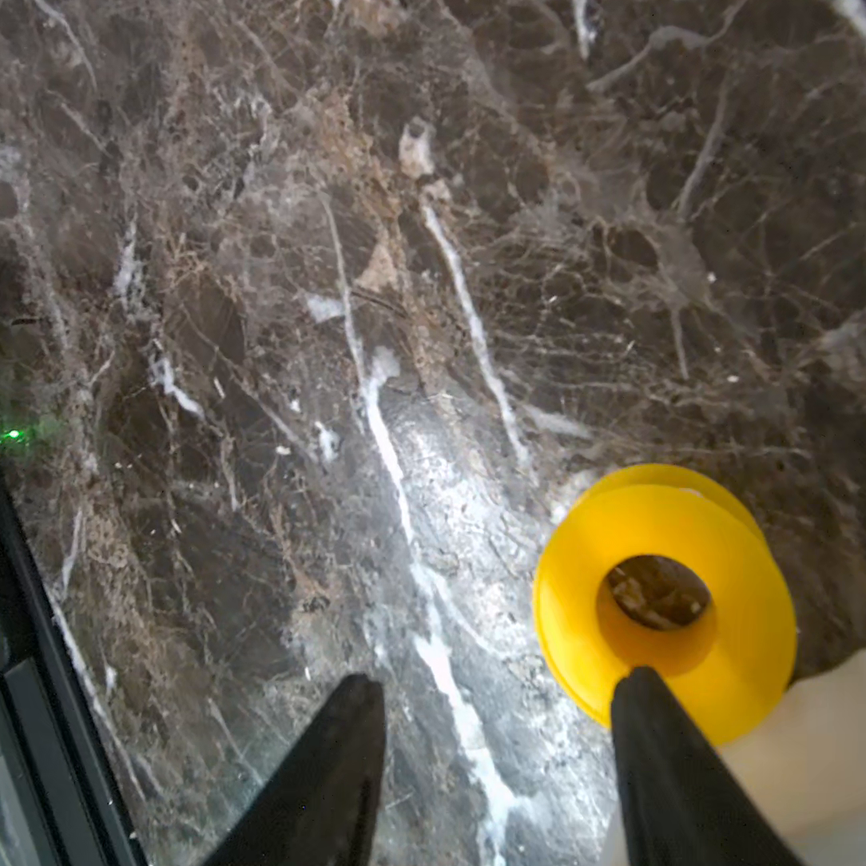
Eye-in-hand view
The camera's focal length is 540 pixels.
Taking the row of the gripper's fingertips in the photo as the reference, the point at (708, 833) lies below it.
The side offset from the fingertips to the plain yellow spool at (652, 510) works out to 0.034 m to the right.
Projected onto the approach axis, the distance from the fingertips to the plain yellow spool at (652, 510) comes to 0.035 m.
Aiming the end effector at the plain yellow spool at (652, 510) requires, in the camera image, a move up.
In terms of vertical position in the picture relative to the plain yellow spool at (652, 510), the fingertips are further down.
